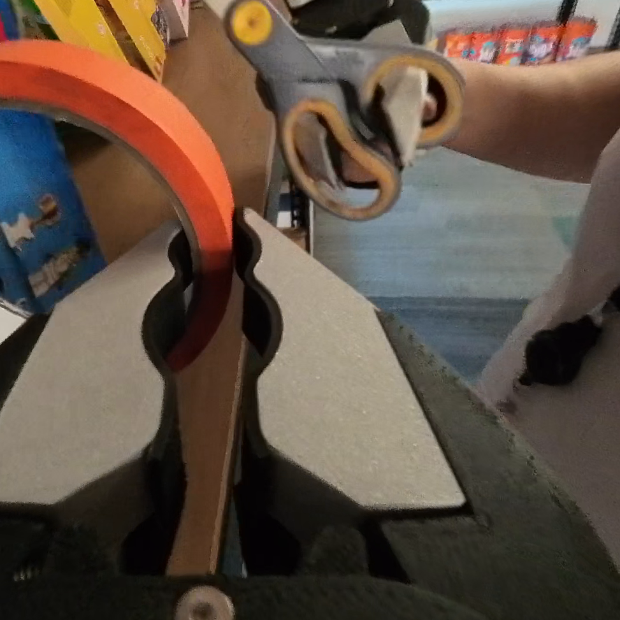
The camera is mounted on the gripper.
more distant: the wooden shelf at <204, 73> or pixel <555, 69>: The wooden shelf at <204, 73>
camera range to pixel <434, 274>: 200.6 centimetres
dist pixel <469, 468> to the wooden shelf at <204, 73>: 48.7 centimetres
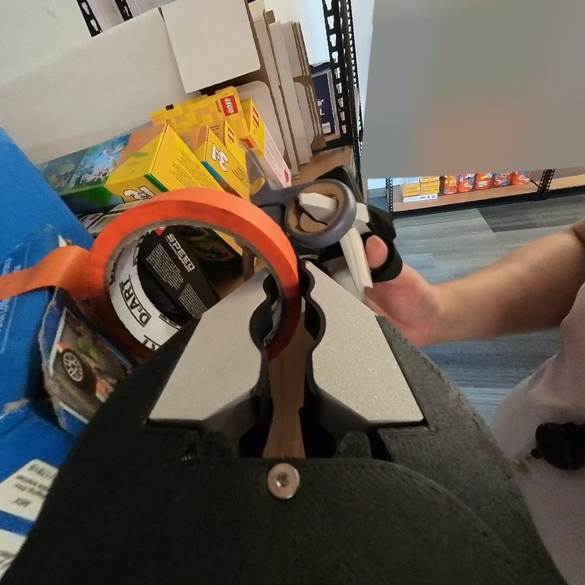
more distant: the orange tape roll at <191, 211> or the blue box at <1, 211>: The blue box
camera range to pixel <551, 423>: 20.8 centimetres
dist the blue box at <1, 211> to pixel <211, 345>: 18.2 centimetres
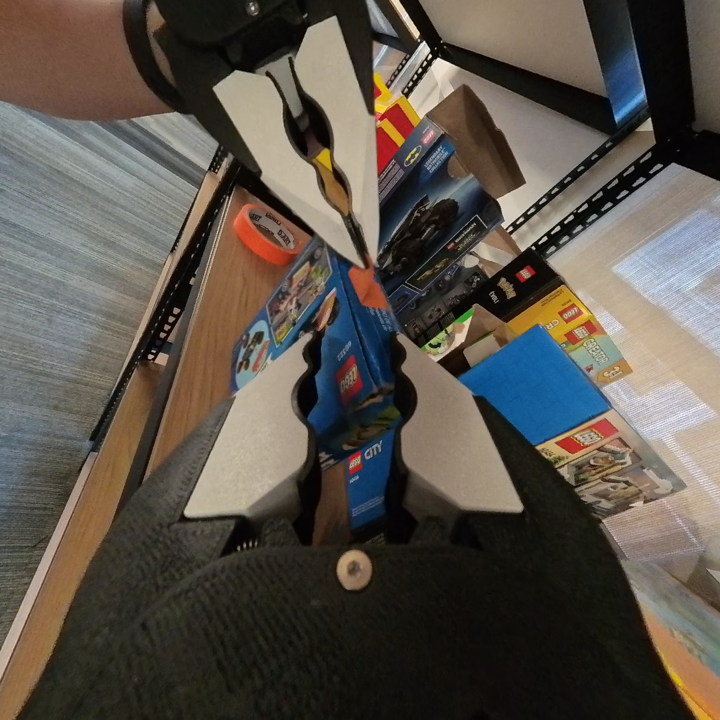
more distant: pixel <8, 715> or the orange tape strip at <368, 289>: Pixel <8, 715>
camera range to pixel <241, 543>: 6.2 centimetres
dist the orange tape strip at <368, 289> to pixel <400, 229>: 26.0 centimetres
